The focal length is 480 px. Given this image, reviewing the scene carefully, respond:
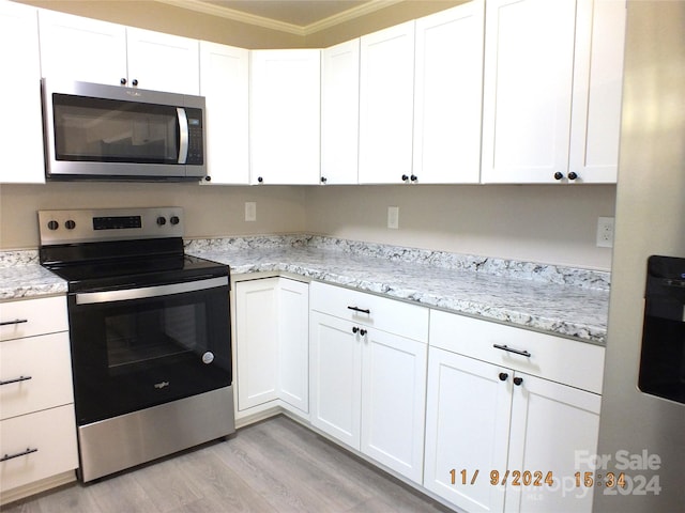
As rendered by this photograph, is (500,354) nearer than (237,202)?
Yes

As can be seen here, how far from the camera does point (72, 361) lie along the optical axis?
202cm

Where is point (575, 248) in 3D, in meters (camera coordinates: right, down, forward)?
(0.97, -0.03, 2.02)

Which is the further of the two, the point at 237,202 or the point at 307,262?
the point at 237,202

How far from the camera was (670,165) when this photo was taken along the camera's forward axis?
42.2 inches

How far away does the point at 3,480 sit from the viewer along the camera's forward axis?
1.93m

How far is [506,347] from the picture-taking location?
1637mm

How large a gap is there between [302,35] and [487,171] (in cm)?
202

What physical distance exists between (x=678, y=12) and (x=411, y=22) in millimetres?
1358

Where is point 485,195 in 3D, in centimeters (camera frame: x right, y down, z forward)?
(70, -30, 235)

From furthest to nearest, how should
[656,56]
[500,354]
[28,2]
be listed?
[28,2] → [500,354] → [656,56]

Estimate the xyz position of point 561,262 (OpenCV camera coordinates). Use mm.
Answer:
(938, 25, 2068)

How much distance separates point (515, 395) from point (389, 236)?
1378mm

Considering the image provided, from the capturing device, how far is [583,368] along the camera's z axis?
1.46 meters

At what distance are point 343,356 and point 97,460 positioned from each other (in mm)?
1163

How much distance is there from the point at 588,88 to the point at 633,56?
23.1 inches

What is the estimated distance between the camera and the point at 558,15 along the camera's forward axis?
171 centimetres

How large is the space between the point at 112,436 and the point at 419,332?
143 centimetres

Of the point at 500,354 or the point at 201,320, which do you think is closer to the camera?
the point at 500,354

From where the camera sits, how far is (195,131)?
2.50 m

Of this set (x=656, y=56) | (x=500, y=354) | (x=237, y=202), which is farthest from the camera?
(x=237, y=202)

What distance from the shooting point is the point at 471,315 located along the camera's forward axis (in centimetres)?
174

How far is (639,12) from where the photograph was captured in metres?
1.10
